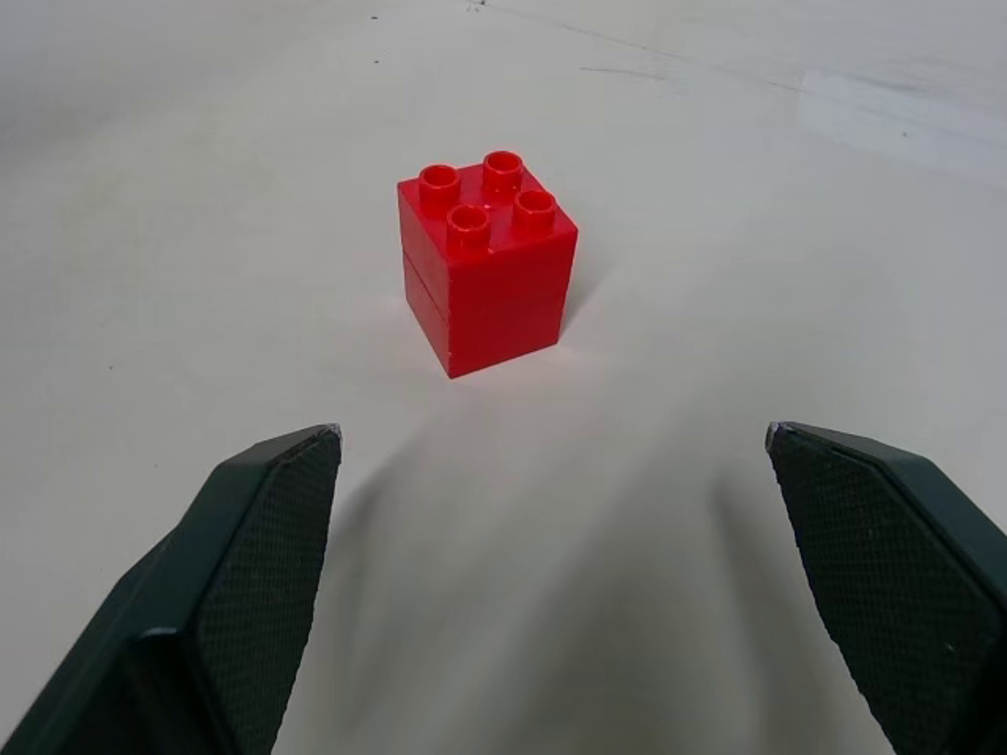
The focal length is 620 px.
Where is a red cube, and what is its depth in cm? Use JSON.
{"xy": [485, 261], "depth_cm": 12.0}
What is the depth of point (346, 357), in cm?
14.3
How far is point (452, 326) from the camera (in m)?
0.13
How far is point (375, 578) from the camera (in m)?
0.11
